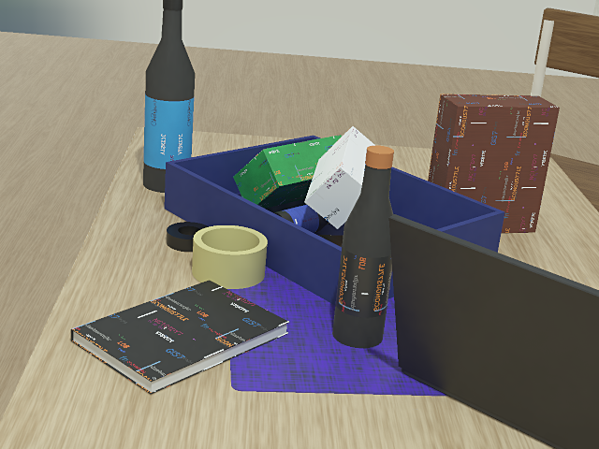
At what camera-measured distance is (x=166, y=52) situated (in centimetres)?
143.6

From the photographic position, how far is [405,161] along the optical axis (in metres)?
1.76

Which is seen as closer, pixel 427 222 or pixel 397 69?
pixel 427 222

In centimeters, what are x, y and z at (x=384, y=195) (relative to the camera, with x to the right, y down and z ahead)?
(9.3, -3.1, 104.0)

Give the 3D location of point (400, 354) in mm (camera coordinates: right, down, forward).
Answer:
(110, 141, 1033)

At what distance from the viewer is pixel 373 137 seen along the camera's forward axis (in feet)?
13.93

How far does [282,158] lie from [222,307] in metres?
0.35

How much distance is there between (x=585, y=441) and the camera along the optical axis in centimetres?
90.6

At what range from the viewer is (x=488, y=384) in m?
0.96

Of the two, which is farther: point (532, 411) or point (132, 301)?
point (132, 301)

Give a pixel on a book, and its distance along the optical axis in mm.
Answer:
(179, 335), 1053 mm

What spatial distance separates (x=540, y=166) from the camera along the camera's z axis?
1.44 metres

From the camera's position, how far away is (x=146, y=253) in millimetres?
1286

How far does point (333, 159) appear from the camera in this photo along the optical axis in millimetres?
1312

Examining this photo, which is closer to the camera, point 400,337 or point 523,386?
point 523,386

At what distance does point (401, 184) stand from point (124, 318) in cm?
55.0

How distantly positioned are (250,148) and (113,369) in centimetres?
58.5

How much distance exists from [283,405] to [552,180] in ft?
3.08
